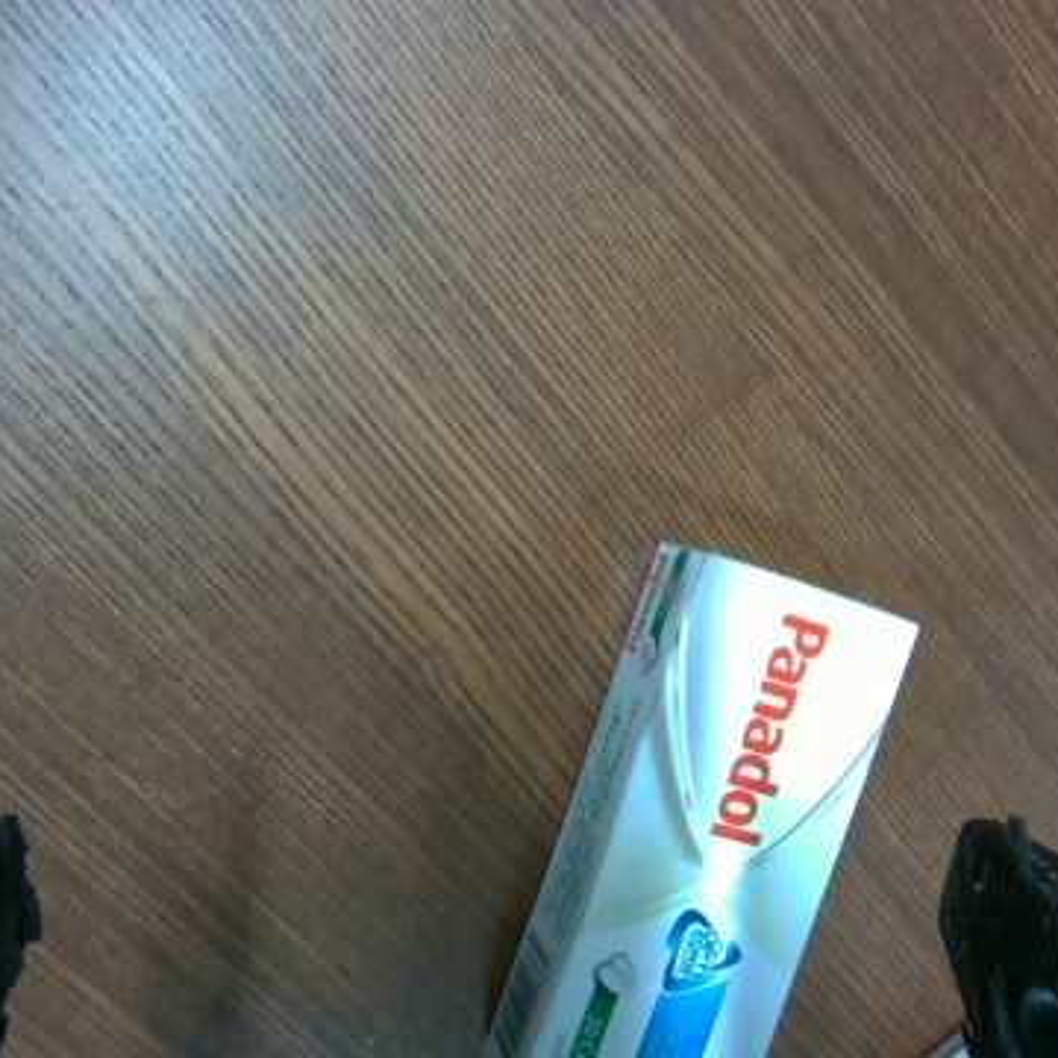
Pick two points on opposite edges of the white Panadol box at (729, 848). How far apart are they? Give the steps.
Physical size ~ 5.5 cm
Opposite edges: (575, 795), (828, 883)
Apparent size = sqrt((828 - 575)**2 + (883 - 795)**2) = 268 px
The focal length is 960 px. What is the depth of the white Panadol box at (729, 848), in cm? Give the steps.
Depth = focal length * physical size / apparent size = 960 * 5.5 / 268 = 19.7 cm
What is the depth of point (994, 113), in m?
0.216
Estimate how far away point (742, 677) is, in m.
0.189
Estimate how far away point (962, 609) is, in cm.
22.5
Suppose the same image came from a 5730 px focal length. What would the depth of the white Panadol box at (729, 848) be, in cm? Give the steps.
Depth = focal length * physical size / apparent size = 5730 * 5.5 / 268 = 117.6 cm
